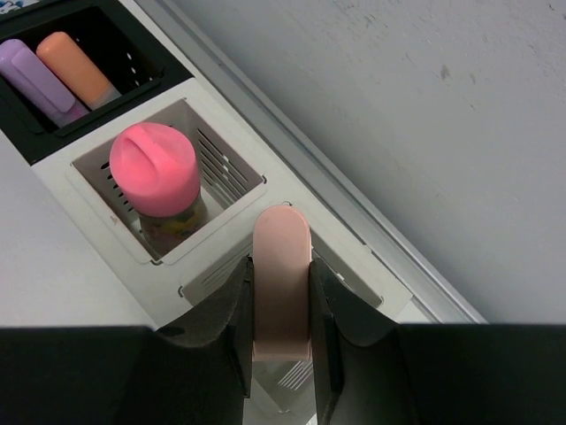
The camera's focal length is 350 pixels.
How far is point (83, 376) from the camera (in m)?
0.03
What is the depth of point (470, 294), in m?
0.37
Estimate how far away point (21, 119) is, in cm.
18.9
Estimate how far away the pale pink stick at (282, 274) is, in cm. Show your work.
Real size ≈ 5.7 cm
Edge pixels: (282, 205), (282, 359)
Size in pixels = 359 - 205 = 154 px
Depth = focal length * real size / size in pixels = 350 * 5.7 / 154 = 13.0 cm
